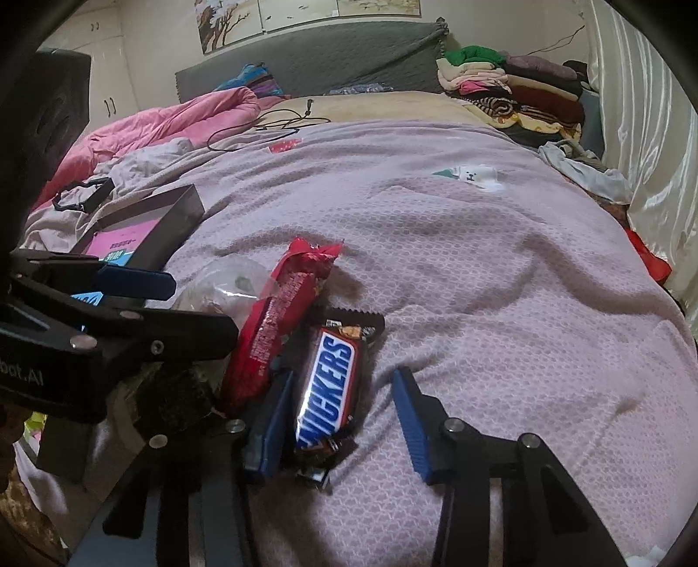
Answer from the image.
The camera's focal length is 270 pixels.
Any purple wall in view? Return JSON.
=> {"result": false}
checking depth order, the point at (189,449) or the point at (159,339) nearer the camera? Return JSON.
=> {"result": "point at (189,449)"}
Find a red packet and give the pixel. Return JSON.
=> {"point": [279, 323]}
